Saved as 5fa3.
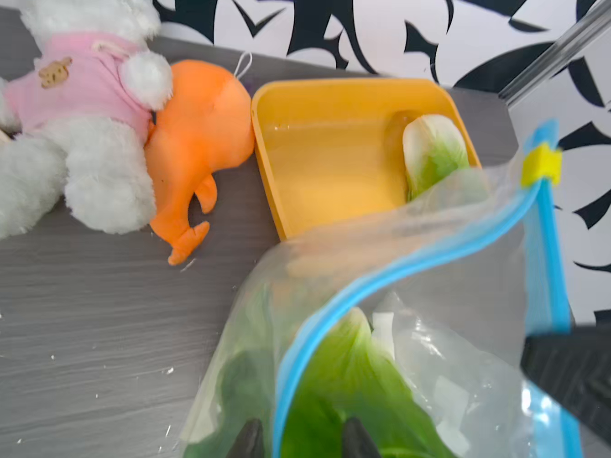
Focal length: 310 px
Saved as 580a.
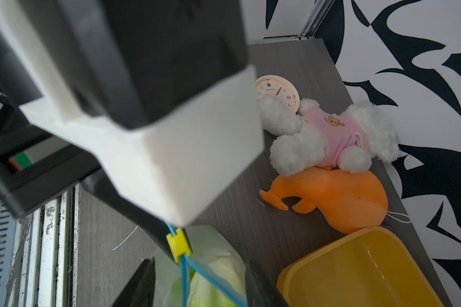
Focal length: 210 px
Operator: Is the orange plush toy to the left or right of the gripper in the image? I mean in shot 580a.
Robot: right
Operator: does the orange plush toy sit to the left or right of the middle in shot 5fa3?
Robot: left
